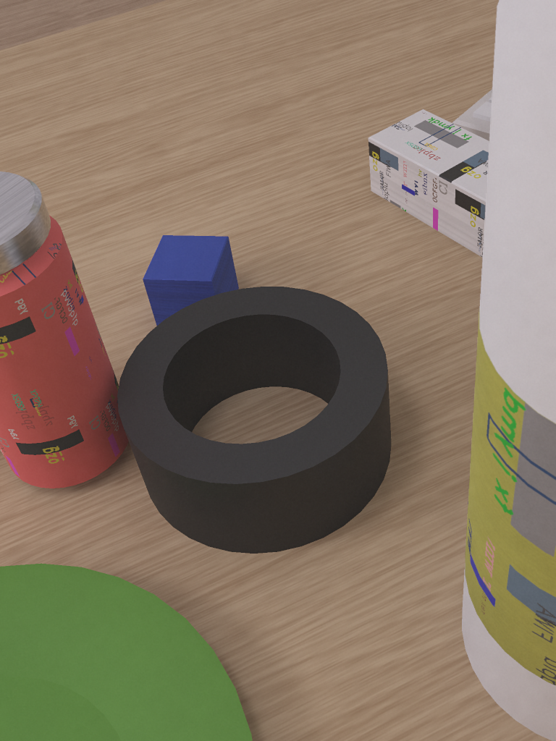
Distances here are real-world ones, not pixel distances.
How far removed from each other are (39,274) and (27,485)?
0.12m

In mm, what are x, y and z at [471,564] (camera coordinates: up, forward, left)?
(-62, 276, -62)

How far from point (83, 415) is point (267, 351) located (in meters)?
0.09

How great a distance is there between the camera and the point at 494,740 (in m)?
0.29

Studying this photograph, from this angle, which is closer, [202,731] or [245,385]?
[202,731]

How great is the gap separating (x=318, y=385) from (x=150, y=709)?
166mm

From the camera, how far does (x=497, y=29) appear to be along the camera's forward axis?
0.16 meters

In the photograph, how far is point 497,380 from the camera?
0.20m

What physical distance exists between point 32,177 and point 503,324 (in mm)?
474

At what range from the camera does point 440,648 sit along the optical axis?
0.32m

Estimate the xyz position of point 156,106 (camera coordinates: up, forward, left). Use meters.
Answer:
(0.198, 0.644, 0.091)

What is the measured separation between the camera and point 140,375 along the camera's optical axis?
1.222ft

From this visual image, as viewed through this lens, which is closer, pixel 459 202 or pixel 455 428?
pixel 455 428

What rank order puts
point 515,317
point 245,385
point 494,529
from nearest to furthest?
point 515,317, point 494,529, point 245,385

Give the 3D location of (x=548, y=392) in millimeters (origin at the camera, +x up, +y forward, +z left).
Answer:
(-5, 187, -59)

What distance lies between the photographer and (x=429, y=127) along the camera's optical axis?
503 mm

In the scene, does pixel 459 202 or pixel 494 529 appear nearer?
pixel 494 529

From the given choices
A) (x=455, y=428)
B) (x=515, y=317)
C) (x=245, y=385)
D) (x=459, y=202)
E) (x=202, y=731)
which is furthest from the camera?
(x=459, y=202)

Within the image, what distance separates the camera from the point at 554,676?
0.858 feet

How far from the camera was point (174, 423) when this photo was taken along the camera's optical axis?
1.150 feet

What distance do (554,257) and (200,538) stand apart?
23.6cm

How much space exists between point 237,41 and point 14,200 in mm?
443

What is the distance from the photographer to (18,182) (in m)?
0.33
